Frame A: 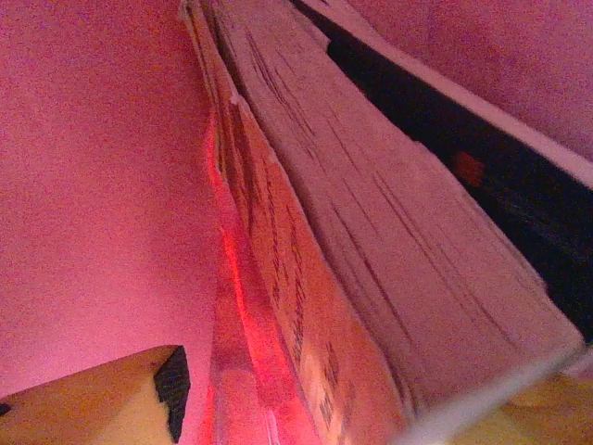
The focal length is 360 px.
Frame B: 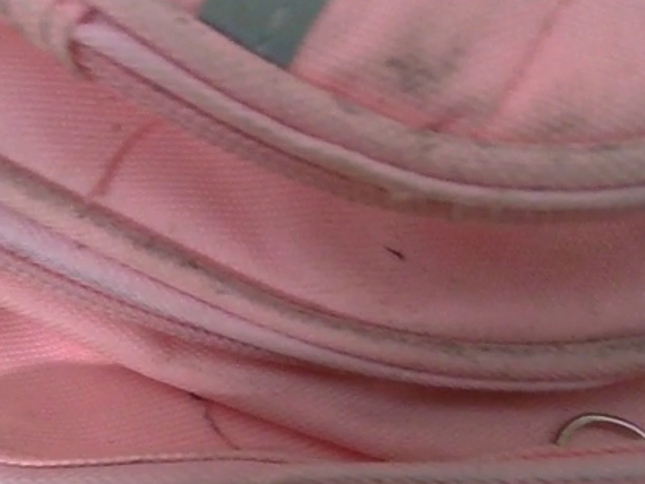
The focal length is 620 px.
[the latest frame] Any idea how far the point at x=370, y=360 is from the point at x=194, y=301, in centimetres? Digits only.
2.9
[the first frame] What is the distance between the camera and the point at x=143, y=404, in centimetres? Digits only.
7.0
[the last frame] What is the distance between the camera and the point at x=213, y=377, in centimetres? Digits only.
9.5
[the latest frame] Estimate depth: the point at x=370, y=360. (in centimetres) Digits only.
9.7
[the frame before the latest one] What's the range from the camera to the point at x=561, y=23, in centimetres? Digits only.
9.4
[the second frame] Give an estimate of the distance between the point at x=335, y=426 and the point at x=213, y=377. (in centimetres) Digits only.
2.1
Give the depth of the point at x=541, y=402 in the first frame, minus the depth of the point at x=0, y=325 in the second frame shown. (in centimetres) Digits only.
-3.3
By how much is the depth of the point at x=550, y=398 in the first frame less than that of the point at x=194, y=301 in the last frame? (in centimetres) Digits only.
2.8
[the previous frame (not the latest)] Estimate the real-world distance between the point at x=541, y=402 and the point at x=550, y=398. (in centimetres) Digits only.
0.2
